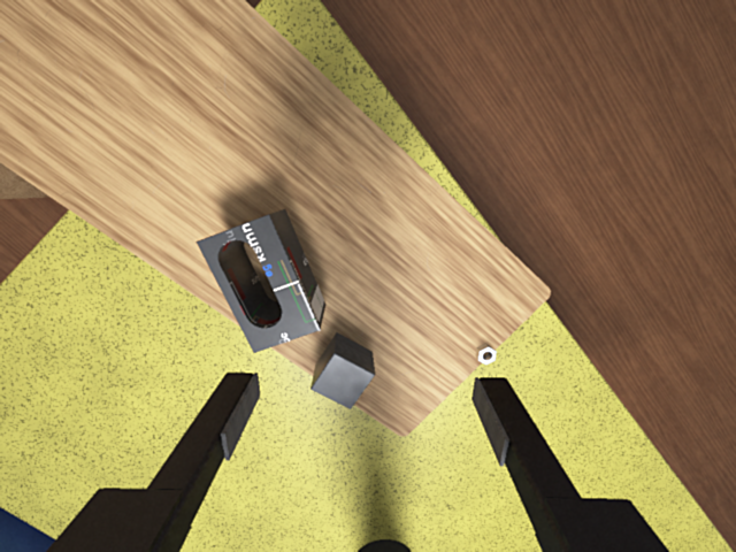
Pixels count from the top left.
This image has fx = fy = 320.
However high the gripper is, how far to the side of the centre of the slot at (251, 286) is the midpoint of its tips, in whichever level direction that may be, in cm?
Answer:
9.3
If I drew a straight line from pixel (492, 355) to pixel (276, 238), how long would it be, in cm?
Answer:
27.3
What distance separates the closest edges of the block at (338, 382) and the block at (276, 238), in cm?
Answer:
3.5
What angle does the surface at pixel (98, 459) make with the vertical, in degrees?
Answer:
90
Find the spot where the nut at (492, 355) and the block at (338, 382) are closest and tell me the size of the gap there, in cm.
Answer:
12.3
